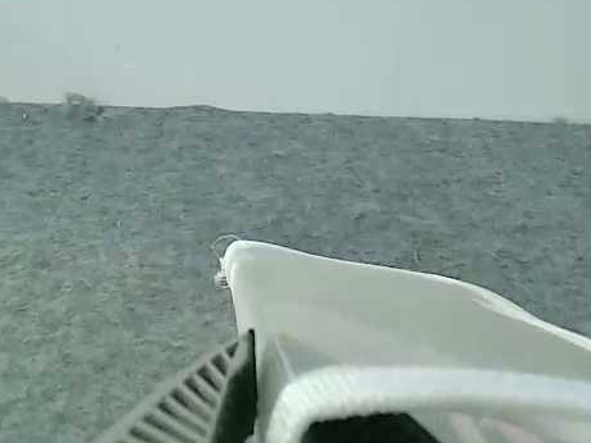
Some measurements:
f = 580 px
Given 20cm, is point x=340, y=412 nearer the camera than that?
Yes.

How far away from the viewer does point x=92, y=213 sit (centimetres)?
That's 45.6cm.

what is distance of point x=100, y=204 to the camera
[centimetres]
Somewhere near 46.4cm.

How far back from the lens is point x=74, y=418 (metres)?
That's 0.313m.

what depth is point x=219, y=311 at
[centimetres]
Estimated at 37.2cm.

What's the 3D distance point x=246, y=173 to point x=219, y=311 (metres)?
Roughly 0.149m.

